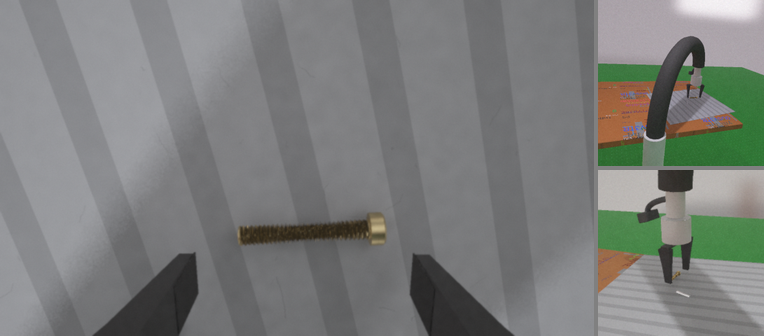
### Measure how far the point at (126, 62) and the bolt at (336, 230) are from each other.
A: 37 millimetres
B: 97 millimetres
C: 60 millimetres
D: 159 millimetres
B

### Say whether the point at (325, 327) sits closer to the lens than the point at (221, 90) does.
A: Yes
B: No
B

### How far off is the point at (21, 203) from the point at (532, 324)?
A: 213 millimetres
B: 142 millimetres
A

